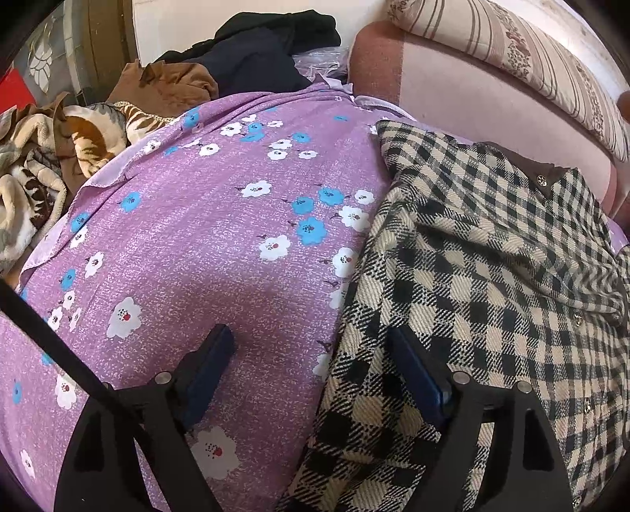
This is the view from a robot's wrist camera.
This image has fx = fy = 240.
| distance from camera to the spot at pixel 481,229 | 141 millimeters |
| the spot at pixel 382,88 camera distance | 350 millimeters |
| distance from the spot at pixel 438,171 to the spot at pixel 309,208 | 128 millimeters |
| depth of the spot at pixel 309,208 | 171 millimeters |
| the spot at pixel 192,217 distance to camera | 161 millimeters |
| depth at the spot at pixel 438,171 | 191 millimeters |
